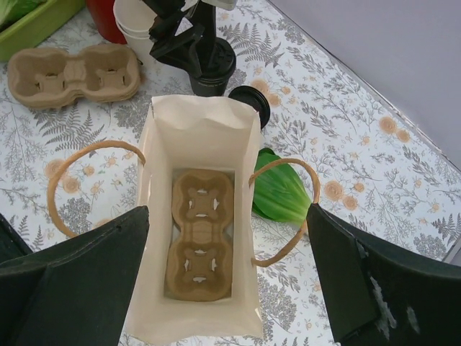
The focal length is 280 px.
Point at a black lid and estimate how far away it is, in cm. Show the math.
Location: (245, 94)
Endpoints: (237, 87), (269, 118)
Span in the image = sqrt((269 - 237)^2 + (118 - 87)^2) = 45 px
Physical span ≈ 8.7 cm
Distance = focal length * physical span / span in the image = 280 * 8.7 / 45 = 54.1 cm
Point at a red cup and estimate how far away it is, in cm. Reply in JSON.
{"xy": [99, 14], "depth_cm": 51.8}
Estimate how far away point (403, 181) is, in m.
0.58
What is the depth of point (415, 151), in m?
0.60
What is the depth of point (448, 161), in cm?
60.9
